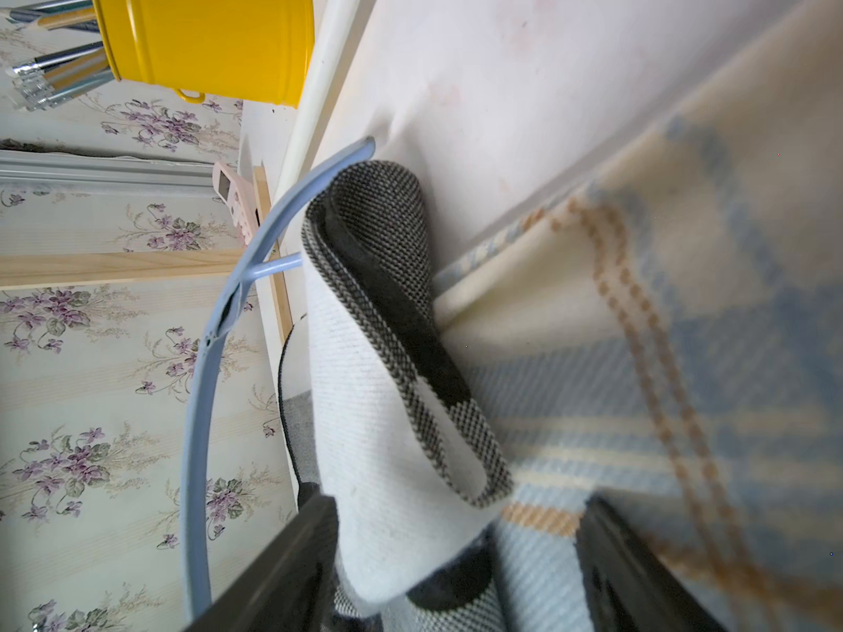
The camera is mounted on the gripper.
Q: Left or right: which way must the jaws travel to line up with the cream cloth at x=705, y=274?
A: right
